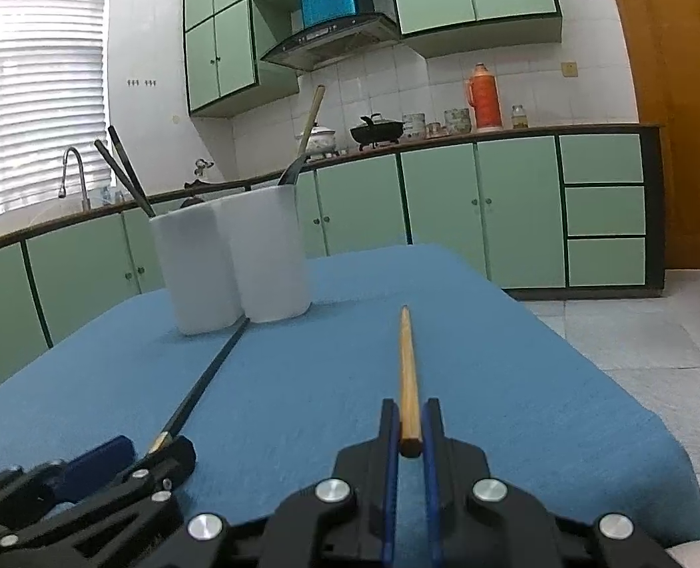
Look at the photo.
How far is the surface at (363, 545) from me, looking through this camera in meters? 0.06 m
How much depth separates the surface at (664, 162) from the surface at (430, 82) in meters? 0.50 m
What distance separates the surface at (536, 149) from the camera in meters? 1.54 m
